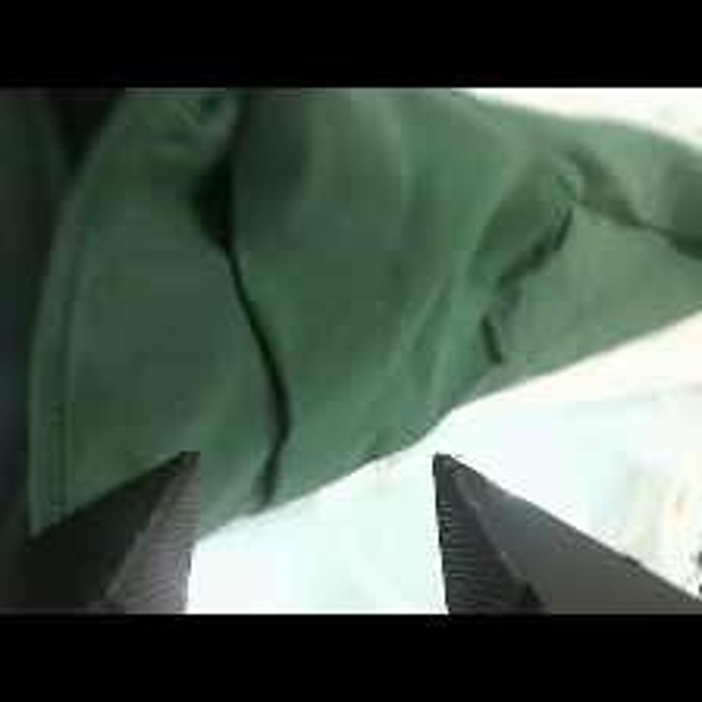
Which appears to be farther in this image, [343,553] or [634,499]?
[634,499]

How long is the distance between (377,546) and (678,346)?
14.56 inches

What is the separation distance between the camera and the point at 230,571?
0.891ft

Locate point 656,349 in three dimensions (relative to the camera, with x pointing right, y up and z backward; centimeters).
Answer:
(24.3, 1.0, -55.6)

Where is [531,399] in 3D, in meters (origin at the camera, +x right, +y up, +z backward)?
(0.114, -0.020, -0.422)

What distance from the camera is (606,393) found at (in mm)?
505

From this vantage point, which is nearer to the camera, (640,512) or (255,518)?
(255,518)

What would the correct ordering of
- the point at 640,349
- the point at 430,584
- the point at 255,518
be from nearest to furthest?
the point at 255,518
the point at 430,584
the point at 640,349

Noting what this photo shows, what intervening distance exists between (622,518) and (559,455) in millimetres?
158

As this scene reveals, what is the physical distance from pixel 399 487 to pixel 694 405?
0.429 meters

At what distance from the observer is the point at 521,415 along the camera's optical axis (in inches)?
16.44

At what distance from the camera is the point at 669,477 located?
25.79 inches

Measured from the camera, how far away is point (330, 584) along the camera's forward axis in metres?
0.318

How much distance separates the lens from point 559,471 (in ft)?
1.556

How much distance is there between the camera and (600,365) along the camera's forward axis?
1.592 ft

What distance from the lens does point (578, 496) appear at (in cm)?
50.8

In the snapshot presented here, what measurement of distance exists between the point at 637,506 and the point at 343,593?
1.221 ft

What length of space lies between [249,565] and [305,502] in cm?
3.2

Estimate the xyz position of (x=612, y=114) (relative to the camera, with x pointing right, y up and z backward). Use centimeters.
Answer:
(15.6, 13.6, -41.1)

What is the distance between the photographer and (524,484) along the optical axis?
0.440 metres

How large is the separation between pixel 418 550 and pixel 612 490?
0.255 m

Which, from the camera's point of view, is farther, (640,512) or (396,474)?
(640,512)

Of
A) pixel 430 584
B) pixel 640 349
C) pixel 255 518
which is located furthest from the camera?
pixel 640 349
